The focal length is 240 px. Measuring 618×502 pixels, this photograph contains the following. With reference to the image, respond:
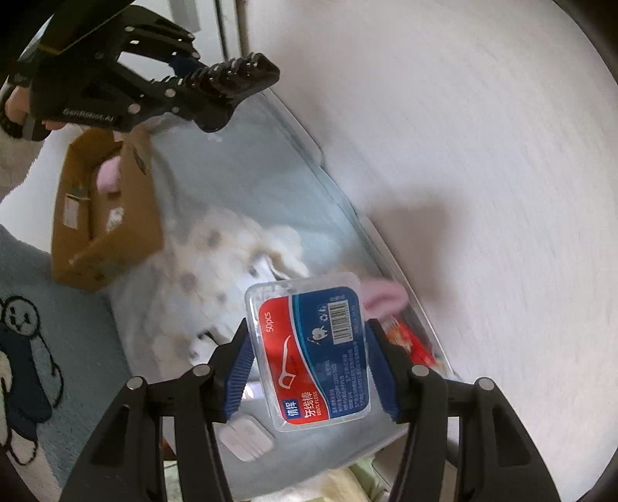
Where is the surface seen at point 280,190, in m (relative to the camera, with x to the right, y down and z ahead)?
(-0.041, -0.103, 0.331)

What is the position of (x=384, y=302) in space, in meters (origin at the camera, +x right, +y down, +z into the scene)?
(0.085, 0.045, 0.256)

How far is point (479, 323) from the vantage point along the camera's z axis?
0.574ft

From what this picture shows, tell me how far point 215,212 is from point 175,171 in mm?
123

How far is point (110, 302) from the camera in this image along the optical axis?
266mm

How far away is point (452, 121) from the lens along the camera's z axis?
0.356 feet

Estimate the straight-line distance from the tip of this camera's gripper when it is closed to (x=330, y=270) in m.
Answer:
0.177

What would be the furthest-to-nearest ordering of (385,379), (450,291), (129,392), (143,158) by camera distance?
(143,158) > (450,291) > (385,379) > (129,392)

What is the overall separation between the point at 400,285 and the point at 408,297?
0.017 metres

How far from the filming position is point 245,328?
104 mm

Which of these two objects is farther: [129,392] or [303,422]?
[303,422]

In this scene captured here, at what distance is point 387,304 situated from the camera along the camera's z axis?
0.256 metres

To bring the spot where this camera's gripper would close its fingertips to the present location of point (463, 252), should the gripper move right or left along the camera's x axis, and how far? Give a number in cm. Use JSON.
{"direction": "right", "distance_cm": 12.3}

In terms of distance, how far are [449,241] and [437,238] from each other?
0.57 inches

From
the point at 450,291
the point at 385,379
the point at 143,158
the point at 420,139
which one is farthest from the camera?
the point at 143,158

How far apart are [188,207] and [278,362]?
0.300m

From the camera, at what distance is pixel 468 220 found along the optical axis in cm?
14.2

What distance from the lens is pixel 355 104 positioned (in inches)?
7.05

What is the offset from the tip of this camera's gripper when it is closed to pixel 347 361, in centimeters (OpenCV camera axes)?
(1.6, 0.9, -2.7)

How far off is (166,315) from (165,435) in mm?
180

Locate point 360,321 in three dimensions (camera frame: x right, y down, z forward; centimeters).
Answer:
(2.4, 2.8, 10.7)

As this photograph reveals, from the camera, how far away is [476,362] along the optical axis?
194 millimetres

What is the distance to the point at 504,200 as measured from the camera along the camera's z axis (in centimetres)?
10.4

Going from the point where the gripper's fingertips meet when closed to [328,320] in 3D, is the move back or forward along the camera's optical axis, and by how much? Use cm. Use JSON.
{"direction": "back", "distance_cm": 2.4}

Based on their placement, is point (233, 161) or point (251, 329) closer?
point (251, 329)

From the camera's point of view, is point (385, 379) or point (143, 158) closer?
point (385, 379)

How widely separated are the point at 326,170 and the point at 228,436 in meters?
0.379
